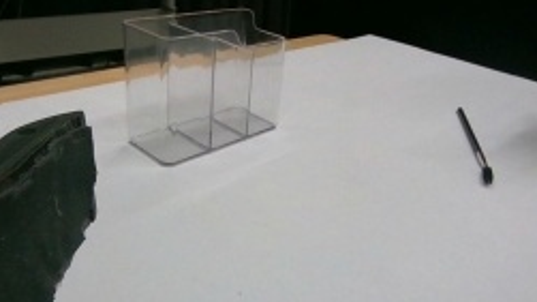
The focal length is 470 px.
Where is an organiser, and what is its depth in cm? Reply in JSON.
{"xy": [202, 82], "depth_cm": 35.3}
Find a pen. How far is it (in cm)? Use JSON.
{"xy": [473, 146], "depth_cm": 43.9}
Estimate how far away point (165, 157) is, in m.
0.357
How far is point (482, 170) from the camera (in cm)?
38.9
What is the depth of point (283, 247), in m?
0.285
